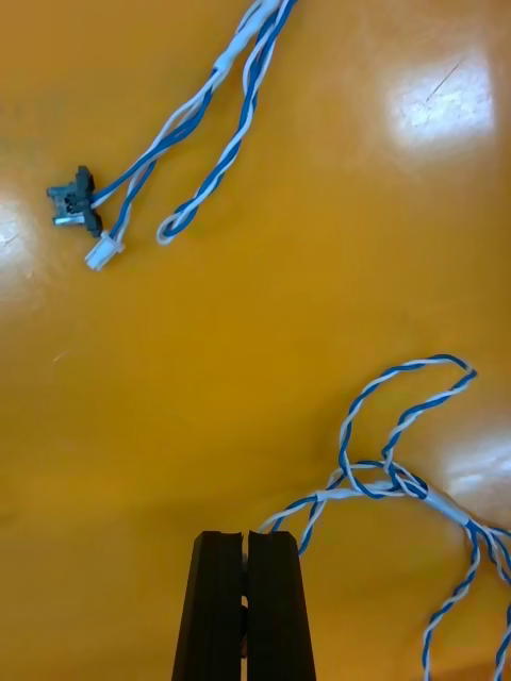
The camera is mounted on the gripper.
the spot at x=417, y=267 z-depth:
0.107 m
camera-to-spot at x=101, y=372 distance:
0.110 m
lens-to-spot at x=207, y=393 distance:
0.113 m
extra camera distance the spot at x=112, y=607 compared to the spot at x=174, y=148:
0.034 m
